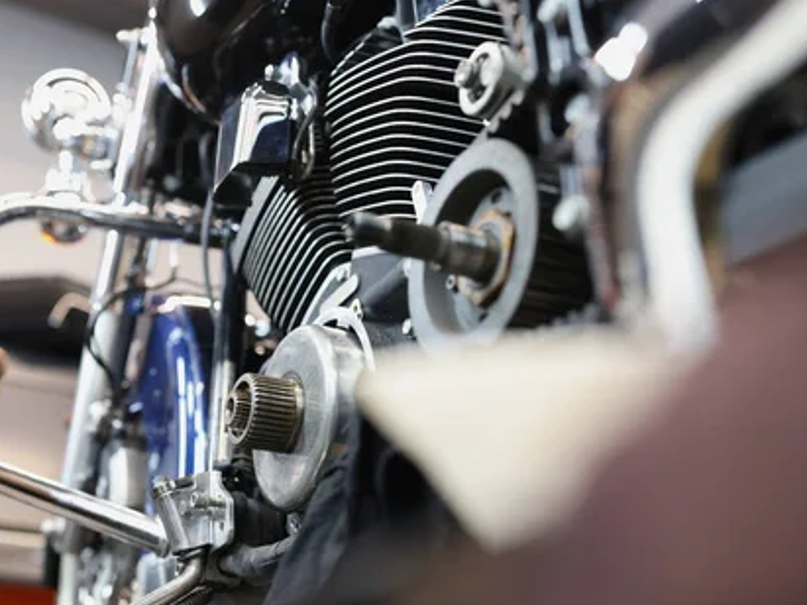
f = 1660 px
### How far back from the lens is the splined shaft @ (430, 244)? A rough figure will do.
109 cm

